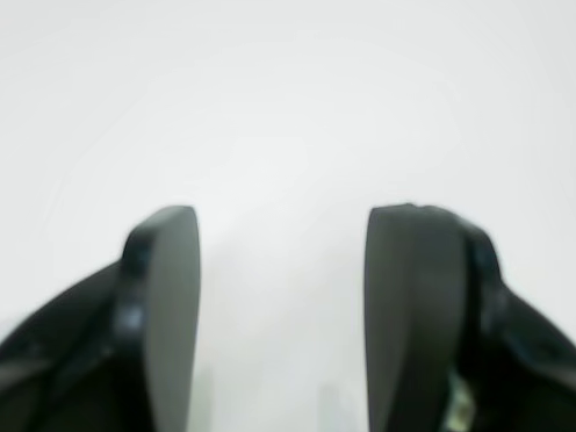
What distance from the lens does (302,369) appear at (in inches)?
6.74

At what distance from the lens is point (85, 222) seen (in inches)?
6.34

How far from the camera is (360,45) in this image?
20.6 centimetres

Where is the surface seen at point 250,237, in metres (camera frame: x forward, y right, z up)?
(0.176, -0.010, -0.006)

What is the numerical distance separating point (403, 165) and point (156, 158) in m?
0.08

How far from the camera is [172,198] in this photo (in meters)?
0.17

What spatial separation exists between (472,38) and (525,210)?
0.06 metres

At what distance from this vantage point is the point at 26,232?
0.510 feet

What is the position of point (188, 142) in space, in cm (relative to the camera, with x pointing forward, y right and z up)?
(17.7, -2.7, 1.9)

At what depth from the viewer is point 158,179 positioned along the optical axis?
0.17 meters

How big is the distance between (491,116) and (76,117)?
0.13 metres

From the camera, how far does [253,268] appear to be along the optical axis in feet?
0.57

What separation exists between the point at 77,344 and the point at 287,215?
0.11 meters

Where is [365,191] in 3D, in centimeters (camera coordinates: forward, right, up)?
(19.3, 2.3, 0.7)

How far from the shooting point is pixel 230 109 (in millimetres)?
184

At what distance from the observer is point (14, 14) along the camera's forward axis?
0.17 m
